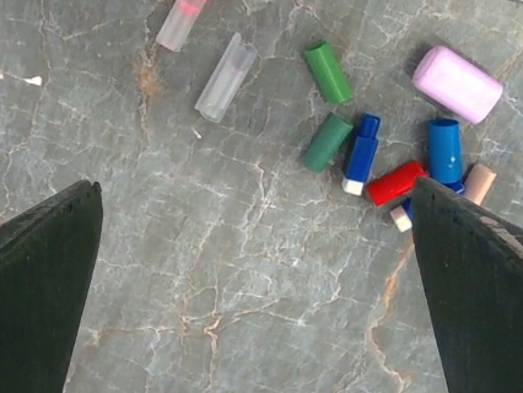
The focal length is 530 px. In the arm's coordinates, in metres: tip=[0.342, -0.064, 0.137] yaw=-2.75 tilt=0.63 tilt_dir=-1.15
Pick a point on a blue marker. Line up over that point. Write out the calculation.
Blue marker: pixel (362, 152)
Going straight down, the gripper lands at: (261, 98)
Gap right in the picture: about 0.050 m
Gap up in the picture: about -0.025 m
Picture right, in the arm's axes = (cos(yaw), sin(yaw)) = (cos(-2.75), sin(-2.75)) = (-0.924, -0.382)
Picture up, in the arm's axes = (-sin(yaw), cos(yaw)) = (0.382, -0.924)
Move = gap right * picture right + gap up * picture up = 0.050 * (-0.924, -0.382) + (-0.025) * (0.382, -0.924) = (-0.056, 0.004) m
Target = tip + move = (0.342, -0.064) + (-0.056, 0.004) = (0.286, -0.060) m
Length of the move = sqrt((-0.056)^2 + 0.004^2) = 0.056 m
Already lined up (within 0.02 m)? 0.056 >= 0.02, so no
